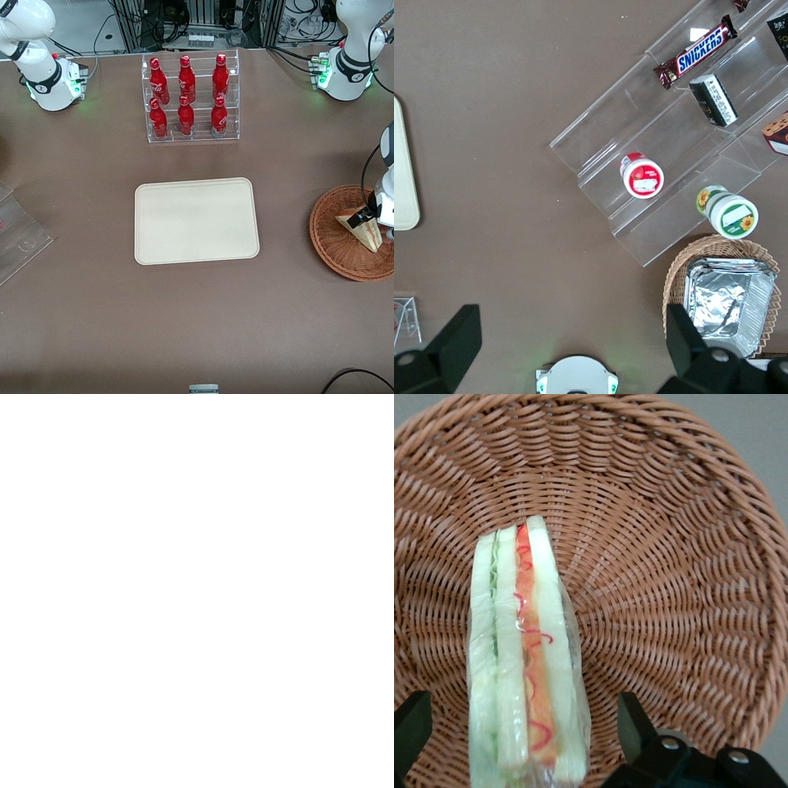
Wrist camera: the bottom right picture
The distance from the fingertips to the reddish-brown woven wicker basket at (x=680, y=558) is 0.142 metres.
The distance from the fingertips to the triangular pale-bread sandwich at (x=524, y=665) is 0.031 metres.
